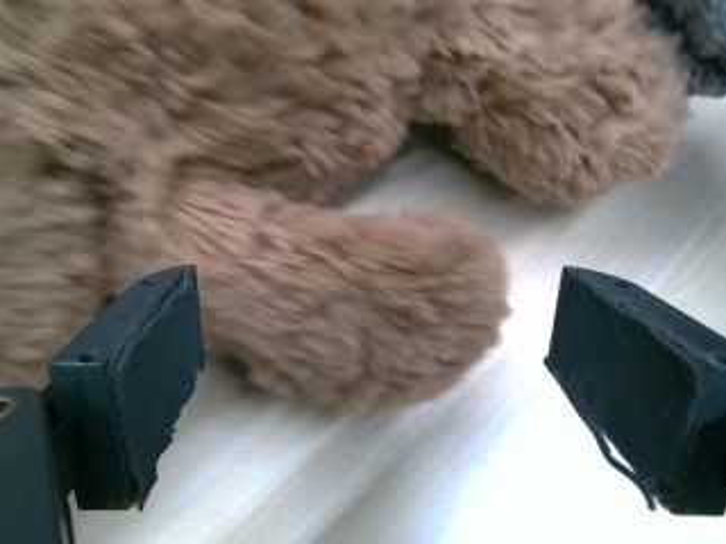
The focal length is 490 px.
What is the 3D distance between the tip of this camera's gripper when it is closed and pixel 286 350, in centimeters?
4.8

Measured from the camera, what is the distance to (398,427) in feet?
0.49

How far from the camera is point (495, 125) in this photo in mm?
198

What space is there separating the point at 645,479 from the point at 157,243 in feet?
0.47

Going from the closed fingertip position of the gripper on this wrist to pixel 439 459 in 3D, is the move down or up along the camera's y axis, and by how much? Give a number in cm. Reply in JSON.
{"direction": "down", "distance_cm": 4.8}

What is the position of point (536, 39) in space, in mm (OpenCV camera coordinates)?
(65, -88, 189)

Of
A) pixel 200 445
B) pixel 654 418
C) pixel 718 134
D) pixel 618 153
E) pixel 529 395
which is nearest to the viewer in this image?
pixel 654 418

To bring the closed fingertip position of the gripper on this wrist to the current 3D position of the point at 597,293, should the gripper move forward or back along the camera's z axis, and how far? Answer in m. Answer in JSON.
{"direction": "back", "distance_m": 0.024}

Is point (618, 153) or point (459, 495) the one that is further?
point (618, 153)

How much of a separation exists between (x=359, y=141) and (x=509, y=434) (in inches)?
4.46

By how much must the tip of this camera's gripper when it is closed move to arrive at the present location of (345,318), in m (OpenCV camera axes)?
(-0.008, 0.007, 0.038)

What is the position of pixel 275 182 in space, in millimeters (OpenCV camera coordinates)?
(-33, -33, 181)

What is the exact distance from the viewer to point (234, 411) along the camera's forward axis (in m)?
0.15

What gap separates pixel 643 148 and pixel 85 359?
0.21 meters

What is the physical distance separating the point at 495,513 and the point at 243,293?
9.8 centimetres

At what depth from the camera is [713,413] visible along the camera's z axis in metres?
0.07

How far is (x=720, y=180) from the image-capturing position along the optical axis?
0.758ft

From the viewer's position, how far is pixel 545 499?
0.481 feet

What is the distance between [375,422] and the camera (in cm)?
15.1

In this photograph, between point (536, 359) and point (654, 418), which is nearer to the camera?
point (654, 418)

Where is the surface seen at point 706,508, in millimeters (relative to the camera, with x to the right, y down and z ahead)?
(48, 34, 72)

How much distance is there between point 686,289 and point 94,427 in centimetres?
20.6

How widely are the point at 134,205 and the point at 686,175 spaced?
233 millimetres

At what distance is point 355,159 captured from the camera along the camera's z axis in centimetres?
18.8

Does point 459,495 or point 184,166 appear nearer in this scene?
point 459,495

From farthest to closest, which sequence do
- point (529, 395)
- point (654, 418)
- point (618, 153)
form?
1. point (618, 153)
2. point (529, 395)
3. point (654, 418)

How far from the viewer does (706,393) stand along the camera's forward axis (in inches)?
2.70
